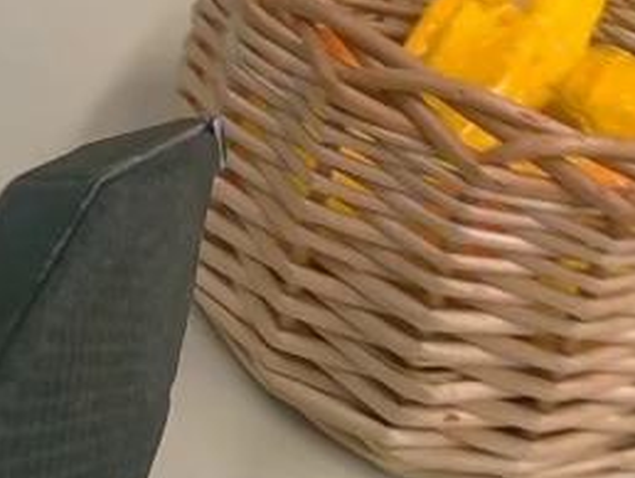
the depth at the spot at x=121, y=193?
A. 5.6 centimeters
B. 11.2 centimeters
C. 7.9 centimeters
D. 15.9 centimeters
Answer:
C
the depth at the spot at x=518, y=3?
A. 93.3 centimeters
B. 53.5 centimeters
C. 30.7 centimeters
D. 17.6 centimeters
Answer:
C
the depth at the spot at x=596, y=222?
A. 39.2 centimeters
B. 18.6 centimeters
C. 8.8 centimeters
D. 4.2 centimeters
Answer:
B
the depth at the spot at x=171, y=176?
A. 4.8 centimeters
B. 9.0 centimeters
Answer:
B
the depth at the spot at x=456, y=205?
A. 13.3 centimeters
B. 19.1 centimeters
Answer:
B
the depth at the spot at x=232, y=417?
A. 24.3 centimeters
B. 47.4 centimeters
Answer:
A
